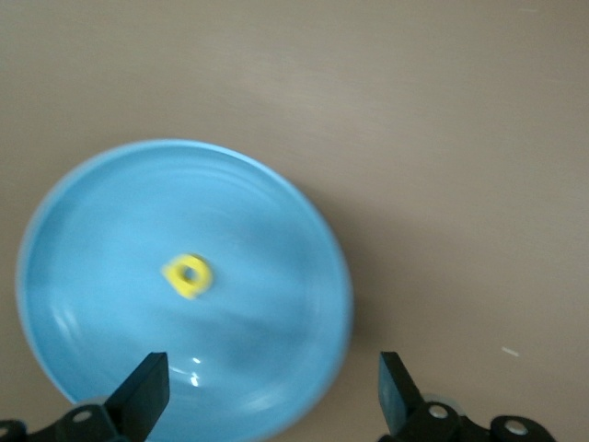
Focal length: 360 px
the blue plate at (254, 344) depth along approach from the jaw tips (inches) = 2.8
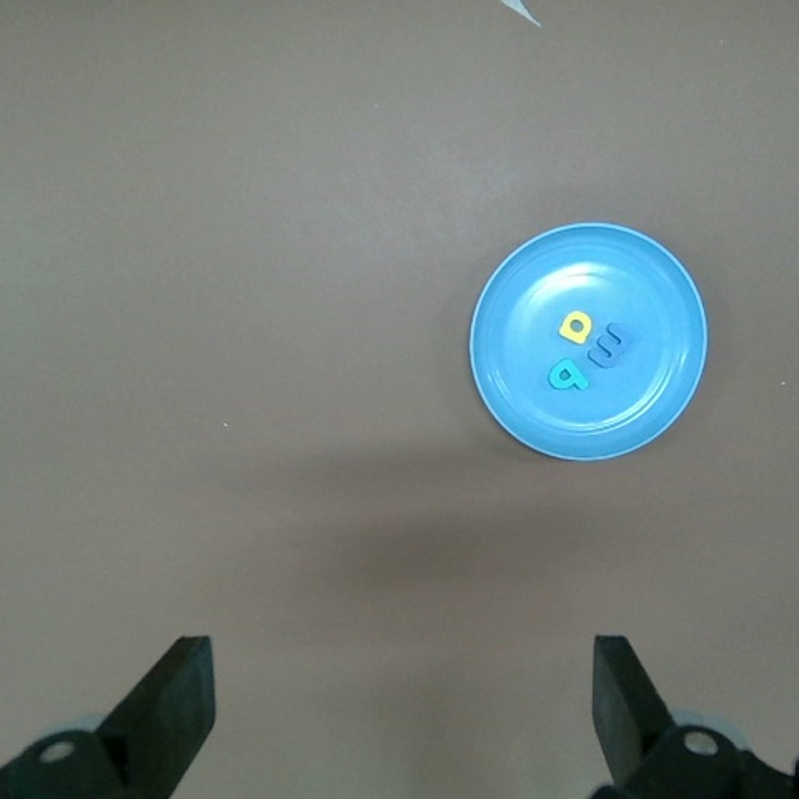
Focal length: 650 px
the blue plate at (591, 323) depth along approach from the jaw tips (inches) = 15.6
